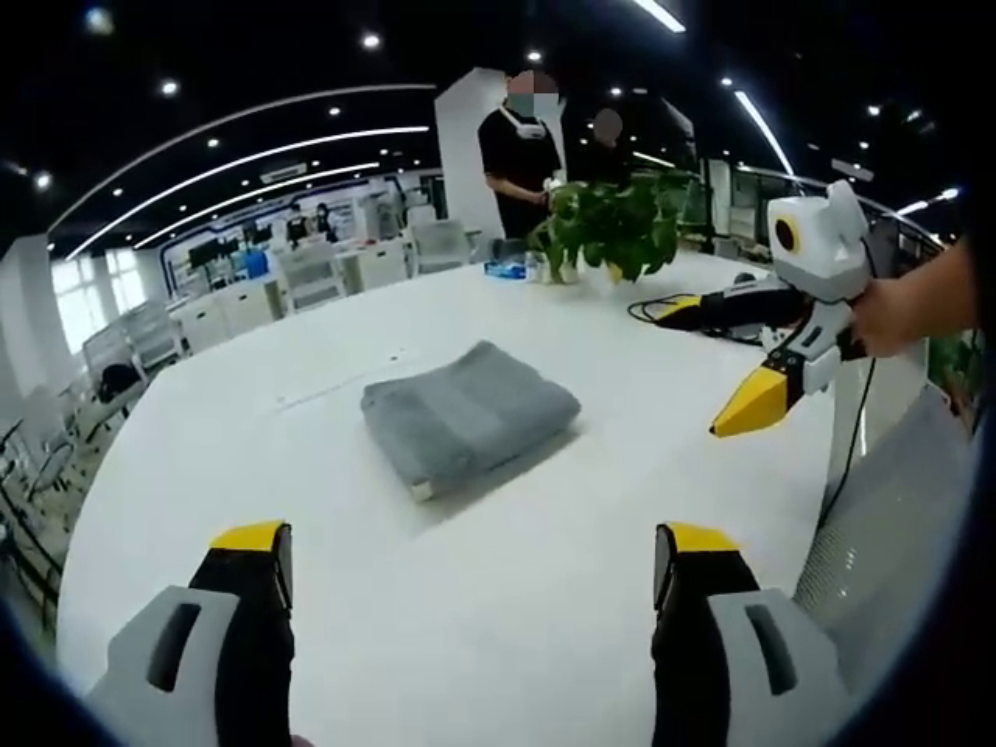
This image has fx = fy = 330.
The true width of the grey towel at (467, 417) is 18.5 centimeters.
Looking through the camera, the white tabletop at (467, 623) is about 17.3 centimeters away.
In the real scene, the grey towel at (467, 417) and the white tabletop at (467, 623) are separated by 18.5 centimeters, point to point.
